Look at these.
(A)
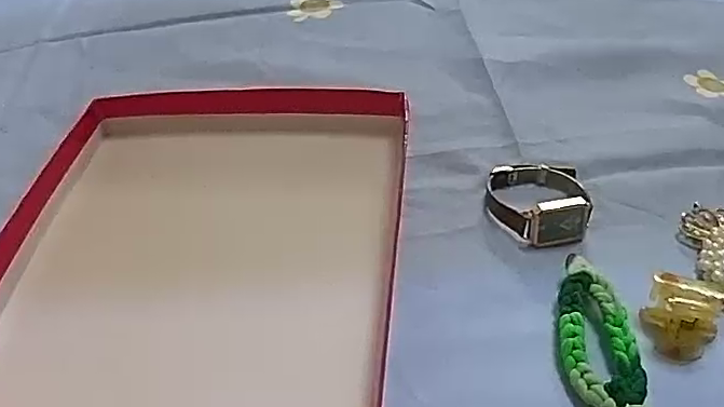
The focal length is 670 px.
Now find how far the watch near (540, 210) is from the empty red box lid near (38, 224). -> Roughly 281 millimeters in a straight line.
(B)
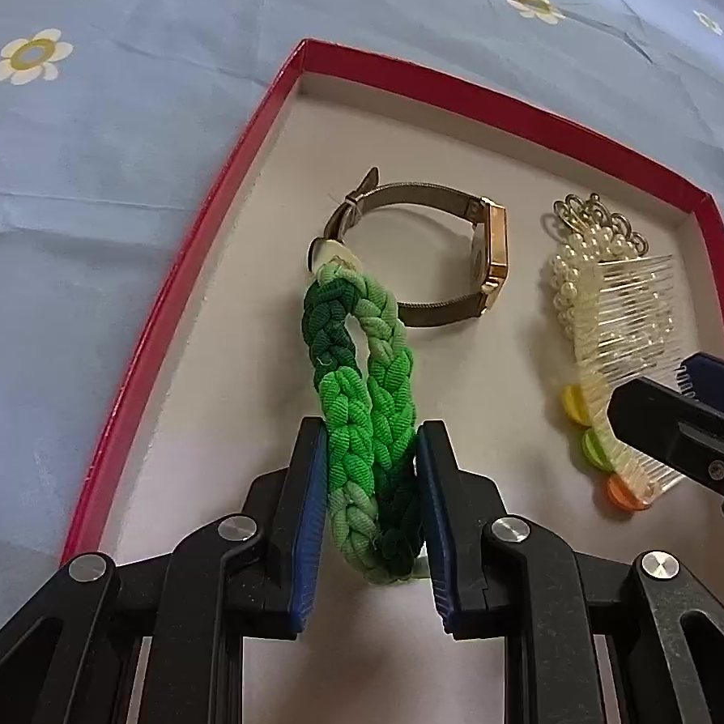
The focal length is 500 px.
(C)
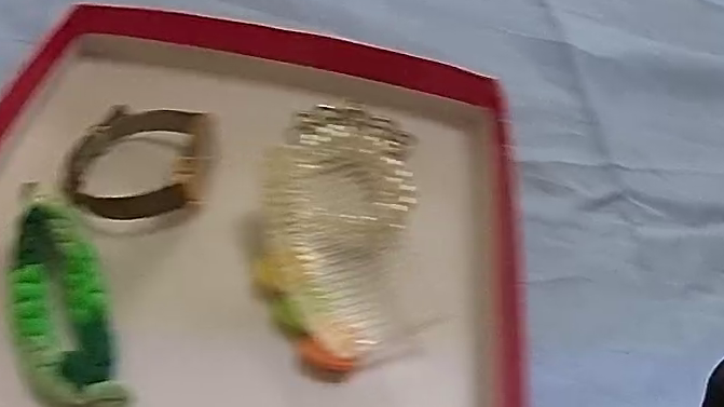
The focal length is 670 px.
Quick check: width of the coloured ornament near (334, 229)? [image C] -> 55 millimeters, roughly.
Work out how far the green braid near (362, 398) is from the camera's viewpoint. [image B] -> 119 millimeters from the camera.
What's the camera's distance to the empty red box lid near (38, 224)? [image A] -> Depth: 328 millimeters.
